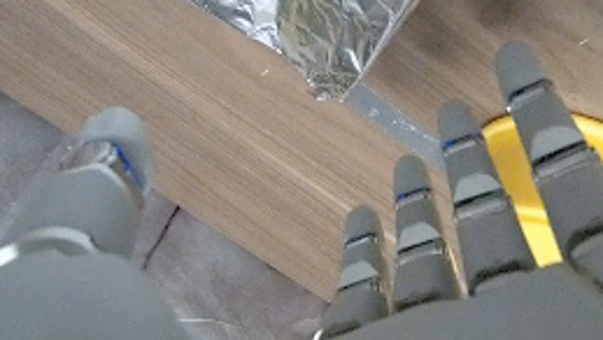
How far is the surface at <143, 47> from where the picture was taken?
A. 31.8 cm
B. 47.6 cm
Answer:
A.
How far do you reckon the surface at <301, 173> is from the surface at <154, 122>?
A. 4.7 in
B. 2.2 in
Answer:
A.
